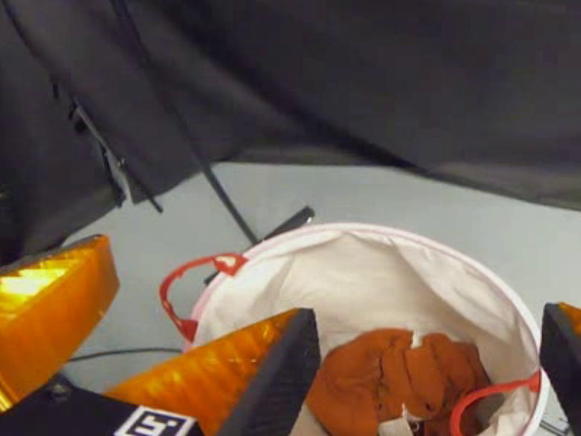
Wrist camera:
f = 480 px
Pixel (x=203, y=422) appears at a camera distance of 10.3 cm.
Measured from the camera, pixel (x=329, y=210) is 119.9 cm away.
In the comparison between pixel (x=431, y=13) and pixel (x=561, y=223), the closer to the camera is pixel (x=431, y=13).
